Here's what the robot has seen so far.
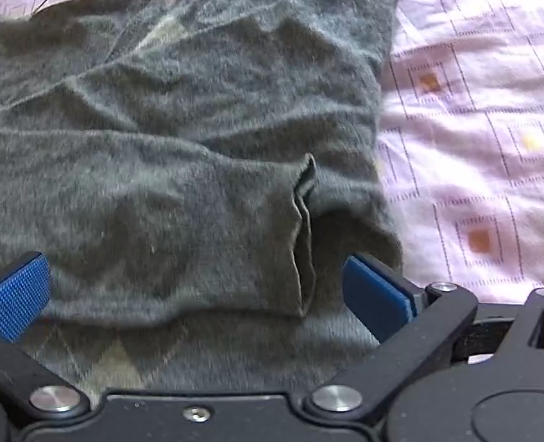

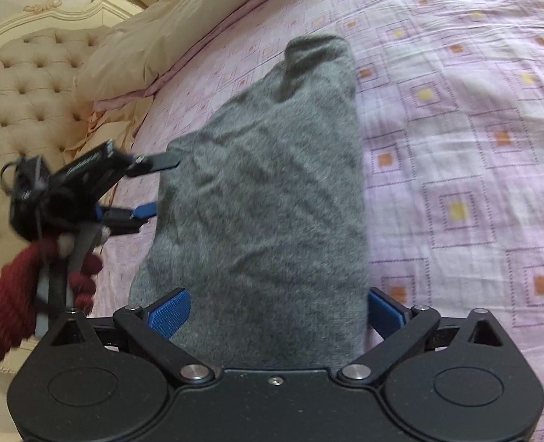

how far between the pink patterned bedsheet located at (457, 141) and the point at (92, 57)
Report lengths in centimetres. 104.4 centimeters.
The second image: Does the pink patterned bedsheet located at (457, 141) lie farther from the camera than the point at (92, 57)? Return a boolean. False
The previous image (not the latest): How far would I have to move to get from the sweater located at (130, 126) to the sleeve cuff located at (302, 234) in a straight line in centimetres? 11.8 centimeters.
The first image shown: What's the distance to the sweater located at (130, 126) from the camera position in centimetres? 25.5 centimeters.
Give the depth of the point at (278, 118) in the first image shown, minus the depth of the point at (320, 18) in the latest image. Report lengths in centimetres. -7.1 centimeters.
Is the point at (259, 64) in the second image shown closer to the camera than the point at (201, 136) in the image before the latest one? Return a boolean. False
